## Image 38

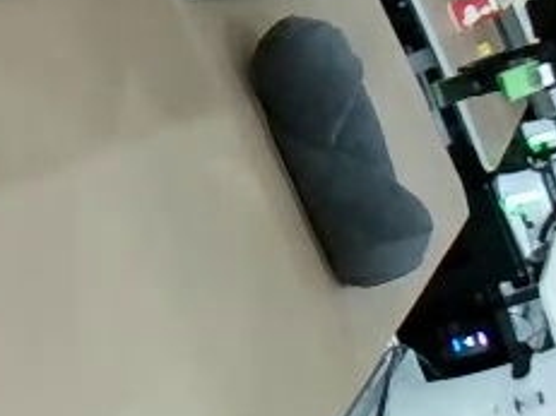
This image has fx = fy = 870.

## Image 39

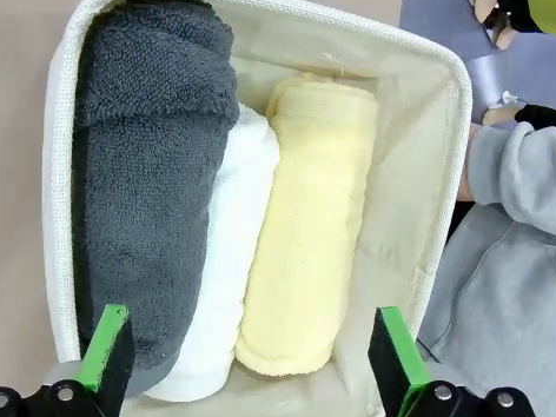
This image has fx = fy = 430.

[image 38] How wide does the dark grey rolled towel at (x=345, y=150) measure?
3.1 in
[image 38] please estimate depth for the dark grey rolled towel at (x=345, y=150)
24.5 in
